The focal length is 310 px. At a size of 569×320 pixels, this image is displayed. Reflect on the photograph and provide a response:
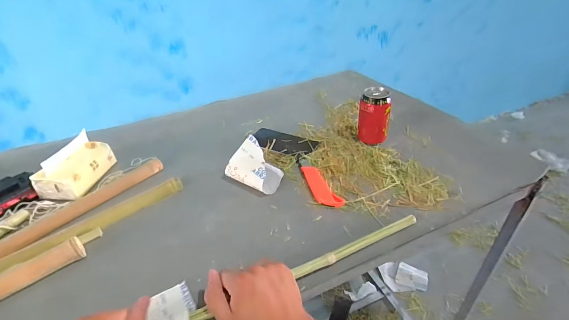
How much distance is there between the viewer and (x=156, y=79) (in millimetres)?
1246

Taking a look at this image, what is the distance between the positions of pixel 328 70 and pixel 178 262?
1329 millimetres

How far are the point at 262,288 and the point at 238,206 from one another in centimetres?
21.4

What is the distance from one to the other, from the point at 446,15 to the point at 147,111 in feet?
5.059

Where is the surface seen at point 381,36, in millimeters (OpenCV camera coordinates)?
(494, -627, 1567)

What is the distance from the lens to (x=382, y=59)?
1667 mm

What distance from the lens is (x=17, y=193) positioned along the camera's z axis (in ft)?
1.944

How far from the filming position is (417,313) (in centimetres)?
123.9

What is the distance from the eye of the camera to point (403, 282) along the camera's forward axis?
4.452ft

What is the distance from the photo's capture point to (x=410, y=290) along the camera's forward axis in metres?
1.315

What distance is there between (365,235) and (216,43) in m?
1.098

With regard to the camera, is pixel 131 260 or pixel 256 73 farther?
pixel 256 73

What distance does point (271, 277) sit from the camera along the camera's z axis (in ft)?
1.226

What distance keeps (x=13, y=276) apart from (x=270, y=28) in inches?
46.71

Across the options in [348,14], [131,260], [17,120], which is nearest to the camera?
[131,260]

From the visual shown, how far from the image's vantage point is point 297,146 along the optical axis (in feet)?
2.239

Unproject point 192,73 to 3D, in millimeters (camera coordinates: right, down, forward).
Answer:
(-390, -367, 1313)

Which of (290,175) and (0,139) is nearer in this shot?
(290,175)

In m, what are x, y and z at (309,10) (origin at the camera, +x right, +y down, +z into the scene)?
(0.109, -0.646, 1.332)

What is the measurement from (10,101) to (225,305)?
123.4 centimetres

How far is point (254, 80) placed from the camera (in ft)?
4.695

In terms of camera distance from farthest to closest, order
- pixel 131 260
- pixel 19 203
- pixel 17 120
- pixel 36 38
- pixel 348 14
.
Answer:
pixel 348 14 → pixel 17 120 → pixel 36 38 → pixel 19 203 → pixel 131 260
